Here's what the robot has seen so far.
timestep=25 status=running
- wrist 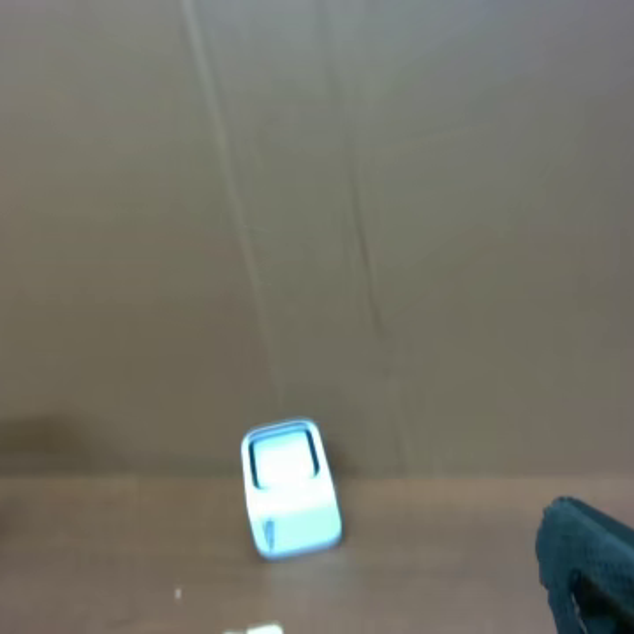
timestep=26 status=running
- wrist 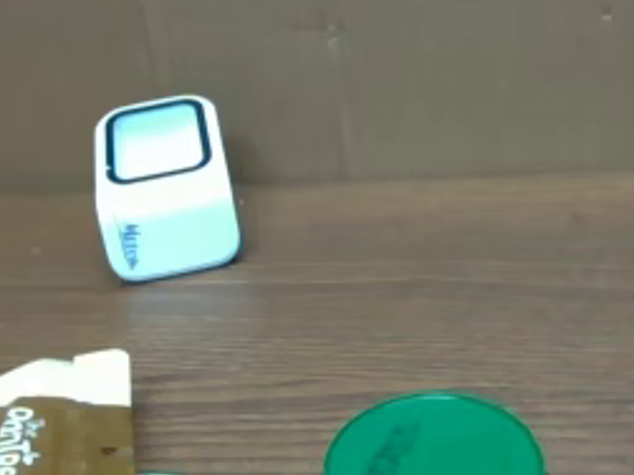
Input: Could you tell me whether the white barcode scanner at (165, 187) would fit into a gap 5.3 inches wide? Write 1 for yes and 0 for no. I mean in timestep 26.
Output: 1
